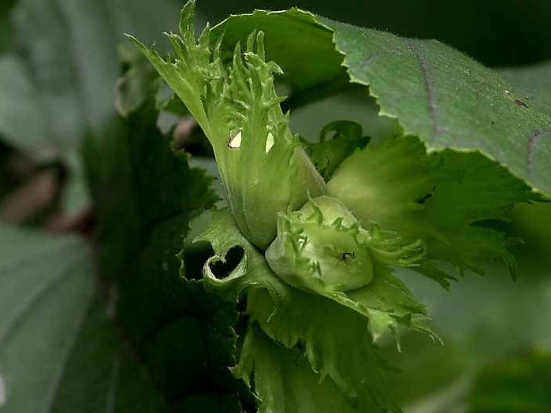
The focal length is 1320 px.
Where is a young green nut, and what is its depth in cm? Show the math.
Location: (321, 248)
Edges: (276, 236), (373, 263)
Span in pixels = √((373 - 276)² + (263 - 236)²) = 101 px
Physical span ≈ 1.3 cm
Distance from the camera = focal length × physical span / span in pixels = 1320 × 1.3 / 101 = 17.0 cm
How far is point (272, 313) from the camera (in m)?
0.170
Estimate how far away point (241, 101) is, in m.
0.172
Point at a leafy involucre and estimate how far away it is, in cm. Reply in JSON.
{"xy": [304, 366], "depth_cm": 17.6}
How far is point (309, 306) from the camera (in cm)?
17.3
